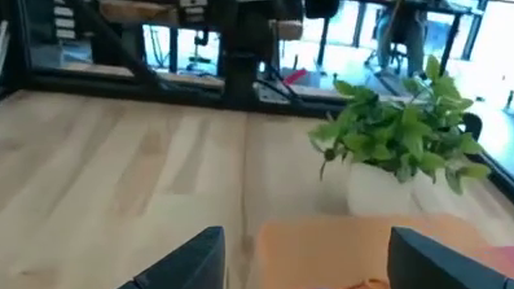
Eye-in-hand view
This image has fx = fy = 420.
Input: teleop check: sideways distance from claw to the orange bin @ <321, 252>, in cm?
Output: right by 2.8
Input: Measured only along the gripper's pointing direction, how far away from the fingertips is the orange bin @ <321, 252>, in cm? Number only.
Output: 20.9
